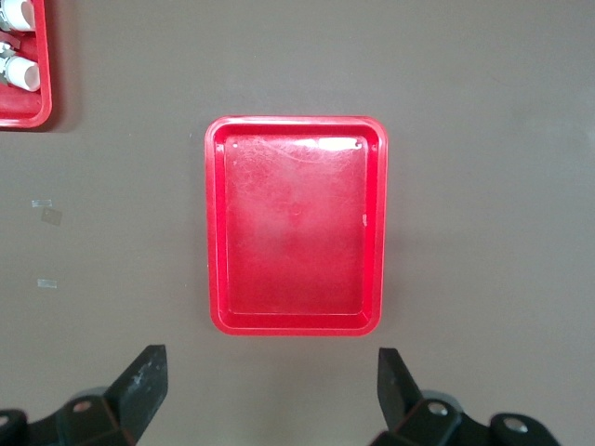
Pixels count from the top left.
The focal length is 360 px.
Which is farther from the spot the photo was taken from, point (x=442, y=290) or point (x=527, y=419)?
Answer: point (x=442, y=290)
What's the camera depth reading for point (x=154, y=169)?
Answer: roughly 55.6 centimetres
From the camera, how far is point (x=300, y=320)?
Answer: roughly 57.5 centimetres
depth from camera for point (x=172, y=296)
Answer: roughly 58.5 centimetres
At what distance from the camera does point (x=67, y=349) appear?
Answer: roughly 60.0 centimetres
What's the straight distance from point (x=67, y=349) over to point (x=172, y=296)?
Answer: roughly 20.7 centimetres
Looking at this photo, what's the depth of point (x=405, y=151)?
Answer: roughly 54.8 centimetres
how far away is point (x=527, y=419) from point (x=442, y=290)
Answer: roughly 51.5 centimetres
